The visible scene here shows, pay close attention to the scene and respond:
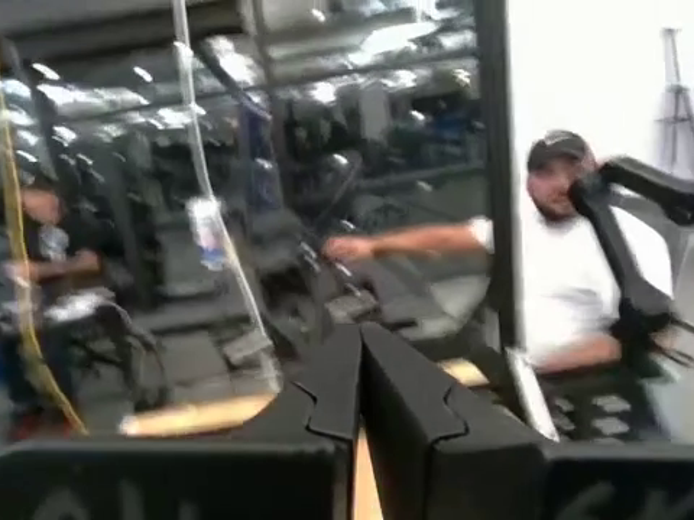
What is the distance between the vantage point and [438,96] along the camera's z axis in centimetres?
363.5

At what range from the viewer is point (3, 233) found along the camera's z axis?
309.2 cm

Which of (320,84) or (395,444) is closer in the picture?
(395,444)

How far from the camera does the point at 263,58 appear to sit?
3.36 meters

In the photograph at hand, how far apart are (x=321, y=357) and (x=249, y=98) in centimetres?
357.2

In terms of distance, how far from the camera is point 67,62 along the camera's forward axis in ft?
9.98

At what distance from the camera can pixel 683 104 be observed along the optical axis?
3127 mm

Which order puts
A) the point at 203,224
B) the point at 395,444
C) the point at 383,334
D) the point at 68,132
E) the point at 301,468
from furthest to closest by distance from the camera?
the point at 68,132
the point at 203,224
the point at 383,334
the point at 395,444
the point at 301,468

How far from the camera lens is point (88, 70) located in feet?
10.13

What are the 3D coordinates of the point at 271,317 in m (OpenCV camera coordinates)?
(-0.082, 0.061, 0.493)

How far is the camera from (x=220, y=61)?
10.788ft

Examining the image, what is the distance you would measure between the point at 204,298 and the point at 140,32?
258.3cm

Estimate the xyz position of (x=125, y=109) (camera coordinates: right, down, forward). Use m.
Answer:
(-1.572, -1.070, 3.182)

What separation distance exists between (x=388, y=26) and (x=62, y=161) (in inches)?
99.82

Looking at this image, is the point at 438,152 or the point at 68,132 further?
the point at 438,152

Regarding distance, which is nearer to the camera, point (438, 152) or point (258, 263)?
point (258, 263)

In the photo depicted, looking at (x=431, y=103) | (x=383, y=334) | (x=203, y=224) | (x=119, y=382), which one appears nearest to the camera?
(x=383, y=334)

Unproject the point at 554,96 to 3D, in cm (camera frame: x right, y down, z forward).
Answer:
(128.8, -102.7, 305.3)

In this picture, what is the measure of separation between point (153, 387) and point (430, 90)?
9.329 feet

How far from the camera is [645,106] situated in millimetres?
3160

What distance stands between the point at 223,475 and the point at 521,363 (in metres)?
0.85

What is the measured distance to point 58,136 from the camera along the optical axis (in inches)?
122.07

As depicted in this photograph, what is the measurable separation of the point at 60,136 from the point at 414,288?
3019 mm
